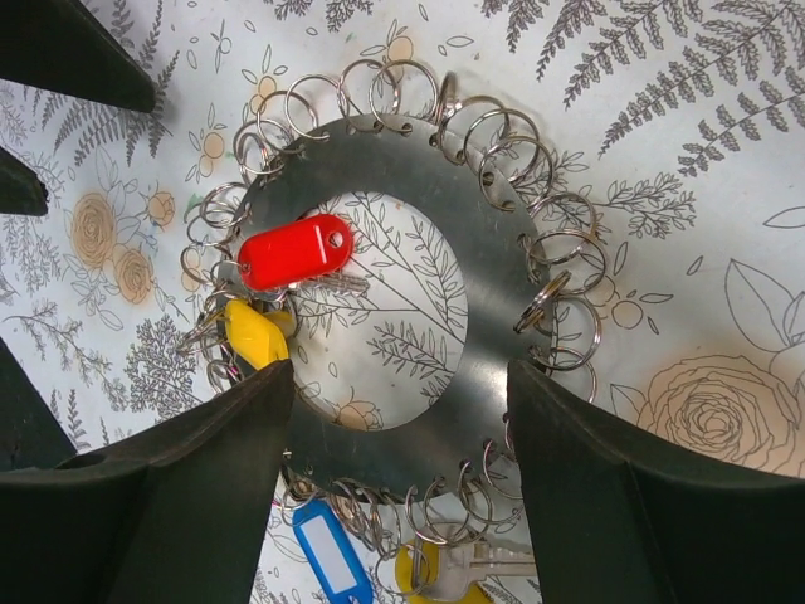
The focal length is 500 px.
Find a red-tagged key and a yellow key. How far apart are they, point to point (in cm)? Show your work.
Red-tagged key: at (308, 248), depth ≈ 18.3 cm
Yellow key: at (404, 565), depth ≈ 16.4 cm
Gap across the image ≈ 11.4 cm
Depth gap = 18.3 - 16.4 = 1.9 cm
Distance = √(gap across the image² + depth gap²) = √(11.4² + 1.9²) = 11.6 cm
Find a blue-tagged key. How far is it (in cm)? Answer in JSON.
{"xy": [331, 554], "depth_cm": 19.5}
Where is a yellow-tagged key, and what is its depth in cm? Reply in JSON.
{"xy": [255, 339], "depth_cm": 18.2}
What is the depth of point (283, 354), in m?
0.18
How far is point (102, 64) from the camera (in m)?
0.20
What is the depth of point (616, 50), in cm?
13.9
